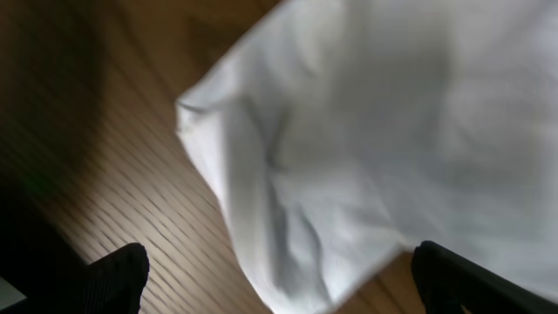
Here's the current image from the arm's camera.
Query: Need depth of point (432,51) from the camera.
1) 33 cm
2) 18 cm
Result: 2
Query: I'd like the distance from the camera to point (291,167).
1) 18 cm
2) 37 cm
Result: 1
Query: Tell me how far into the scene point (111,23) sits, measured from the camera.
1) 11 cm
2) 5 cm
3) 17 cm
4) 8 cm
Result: 3
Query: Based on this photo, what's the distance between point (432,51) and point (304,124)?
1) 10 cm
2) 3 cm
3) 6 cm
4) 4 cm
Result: 1
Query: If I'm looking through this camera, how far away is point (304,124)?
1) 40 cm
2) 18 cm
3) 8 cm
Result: 2
